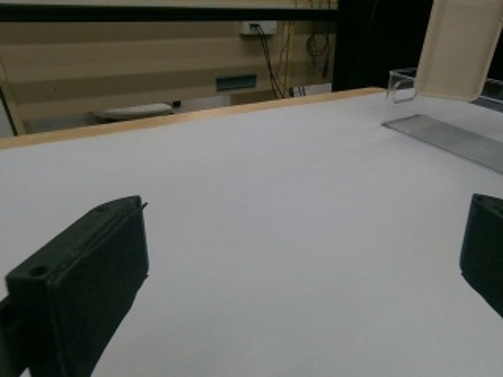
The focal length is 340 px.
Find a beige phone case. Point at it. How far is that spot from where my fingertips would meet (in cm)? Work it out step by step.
Where the fingertips would meet: pixel (295, 211), depth ≈ 11.4 cm
Beige phone case: pixel (466, 19), depth ≈ 39.5 cm
Ahead = object depth - fingertip depth = 39.5 - 11.4 = 28.1 cm
Right of the fingertips ≈ 22.4 cm
Down from the fingertips ≈ -20.5 cm
Total distance = sqrt(ahead^2 + right^2 + down^2) = sqrt(28.1^2 + 22.4^2 + (-20.5)^2) = 41.4 cm
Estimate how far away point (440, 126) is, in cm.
48.2
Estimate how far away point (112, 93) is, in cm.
135.9
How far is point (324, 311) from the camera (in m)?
0.20
